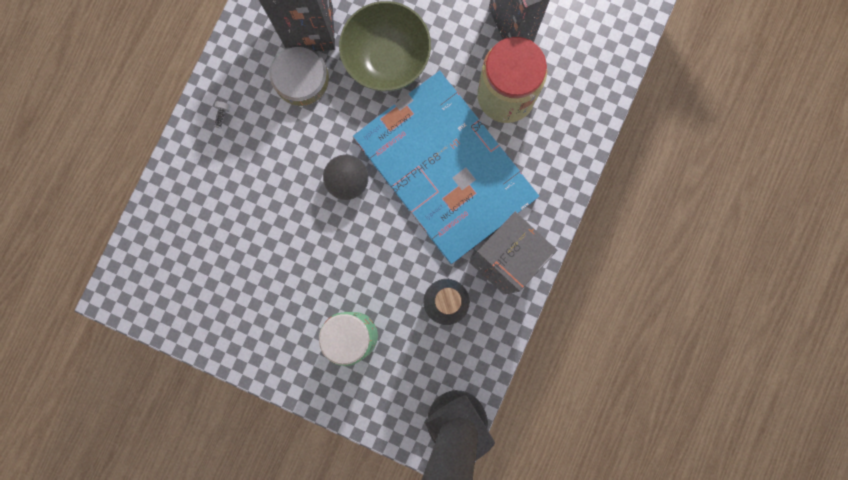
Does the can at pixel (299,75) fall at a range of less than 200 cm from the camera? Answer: Yes.
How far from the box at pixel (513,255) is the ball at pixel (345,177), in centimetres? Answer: Approximately 28.3 cm.
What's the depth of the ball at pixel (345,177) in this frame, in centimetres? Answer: 101.5 cm or so.
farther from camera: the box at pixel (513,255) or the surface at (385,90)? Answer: The surface at (385,90) is farther.
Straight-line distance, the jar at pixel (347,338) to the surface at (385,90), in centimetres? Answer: Around 36.5 cm.
